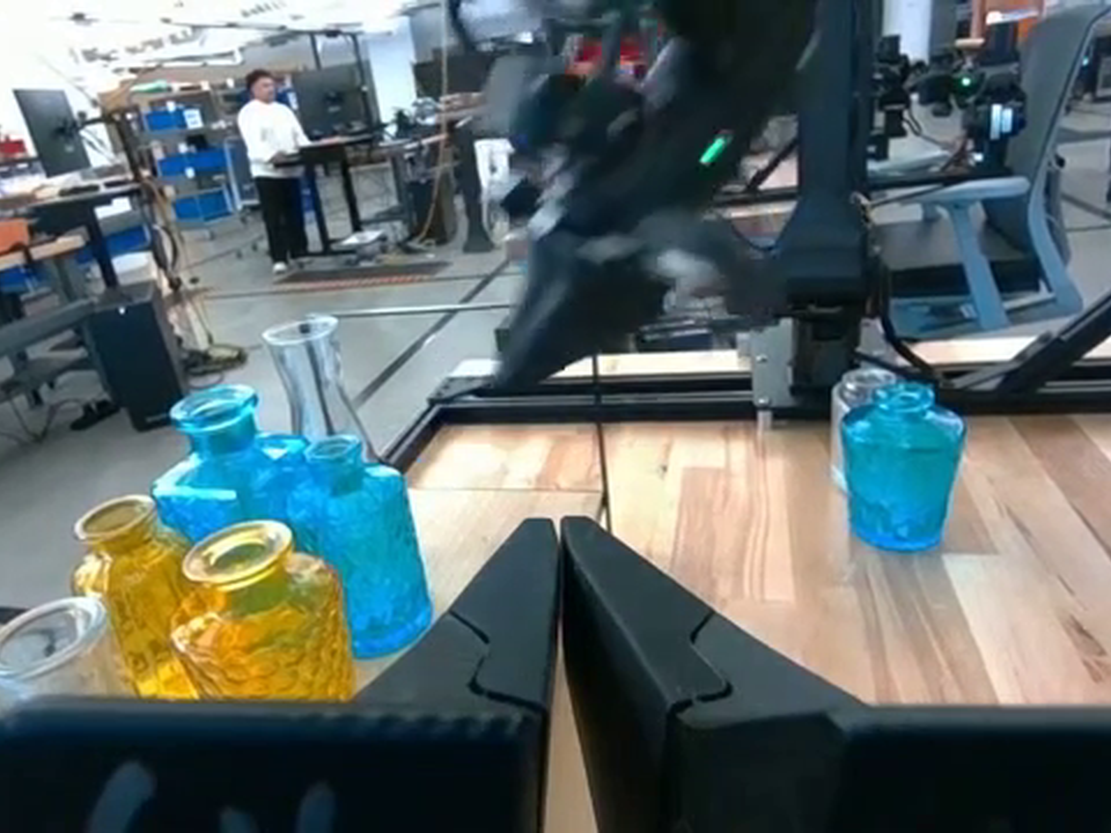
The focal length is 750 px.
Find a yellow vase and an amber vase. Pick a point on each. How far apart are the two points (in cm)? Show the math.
Yellow vase: at (262, 637), depth ≈ 30.3 cm
Amber vase: at (137, 547), depth ≈ 32.8 cm
Gap in the image plane ≈ 7.1 cm
Depth gap = 32.8 - 30.3 = 2.5 cm
Distance = √(gap in the image plane² + depth gap²) = √(7.1² + 2.5²) = 7.5 cm
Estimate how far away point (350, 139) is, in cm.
491.4
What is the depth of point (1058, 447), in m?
0.554
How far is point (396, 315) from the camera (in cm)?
399.3
